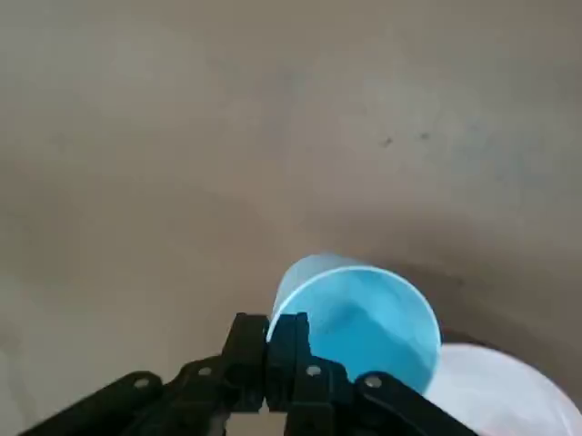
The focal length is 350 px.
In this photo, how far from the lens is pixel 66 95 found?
0.491 m

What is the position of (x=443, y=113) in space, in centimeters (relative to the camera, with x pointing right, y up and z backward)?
(13.1, 9.5, -30.8)

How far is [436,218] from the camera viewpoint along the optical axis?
0.319 meters

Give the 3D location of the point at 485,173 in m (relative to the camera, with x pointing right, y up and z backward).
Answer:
(0.164, 0.042, -0.300)

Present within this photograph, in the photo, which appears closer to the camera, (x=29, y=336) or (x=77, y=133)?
(x=77, y=133)

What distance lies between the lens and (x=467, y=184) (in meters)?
0.306

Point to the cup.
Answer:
(364, 318)

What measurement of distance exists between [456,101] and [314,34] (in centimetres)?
15.2

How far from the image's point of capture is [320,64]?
0.346m

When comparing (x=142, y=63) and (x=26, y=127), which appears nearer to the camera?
(x=142, y=63)

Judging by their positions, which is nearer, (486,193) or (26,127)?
(486,193)

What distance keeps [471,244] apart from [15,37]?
2.215ft

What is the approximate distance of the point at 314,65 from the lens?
13.71 inches

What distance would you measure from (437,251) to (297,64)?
0.751 ft

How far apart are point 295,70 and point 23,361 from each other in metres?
0.670

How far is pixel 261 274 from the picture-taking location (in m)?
0.398

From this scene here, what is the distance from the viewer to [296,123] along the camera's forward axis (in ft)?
1.189

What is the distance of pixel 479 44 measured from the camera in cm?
29.1
